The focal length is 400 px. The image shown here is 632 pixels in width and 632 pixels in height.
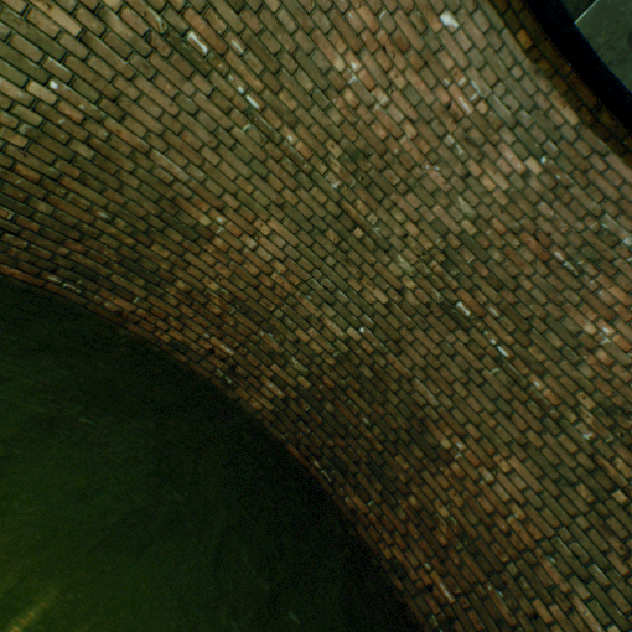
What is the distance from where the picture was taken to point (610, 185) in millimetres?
3330

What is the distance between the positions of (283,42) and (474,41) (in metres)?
1.53

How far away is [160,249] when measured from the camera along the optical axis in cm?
343

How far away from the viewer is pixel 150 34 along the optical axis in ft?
8.12

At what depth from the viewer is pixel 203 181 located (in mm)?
3189

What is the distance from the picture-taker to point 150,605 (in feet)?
16.7

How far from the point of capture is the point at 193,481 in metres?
4.62

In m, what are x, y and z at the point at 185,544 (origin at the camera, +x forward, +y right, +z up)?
(4.83, -1.53, -2.66)

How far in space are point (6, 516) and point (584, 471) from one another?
606cm

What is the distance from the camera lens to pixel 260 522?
4.59m

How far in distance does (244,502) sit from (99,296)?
272cm

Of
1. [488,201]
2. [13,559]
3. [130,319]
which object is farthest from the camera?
[13,559]

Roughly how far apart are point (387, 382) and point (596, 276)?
6.82 ft

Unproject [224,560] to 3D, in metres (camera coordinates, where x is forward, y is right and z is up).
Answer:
(4.77, -1.05, -2.80)

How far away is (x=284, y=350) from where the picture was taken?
4.04m

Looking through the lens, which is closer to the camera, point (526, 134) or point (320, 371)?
point (526, 134)

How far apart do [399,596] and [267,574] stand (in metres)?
1.47

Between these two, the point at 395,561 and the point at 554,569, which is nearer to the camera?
the point at 554,569

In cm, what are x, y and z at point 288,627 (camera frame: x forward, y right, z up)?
(452, -30, -334)

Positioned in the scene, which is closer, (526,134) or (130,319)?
(526,134)

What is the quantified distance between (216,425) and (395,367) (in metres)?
2.02

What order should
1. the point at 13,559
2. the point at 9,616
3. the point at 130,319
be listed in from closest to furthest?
the point at 130,319 < the point at 13,559 < the point at 9,616

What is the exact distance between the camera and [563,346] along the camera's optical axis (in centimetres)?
357
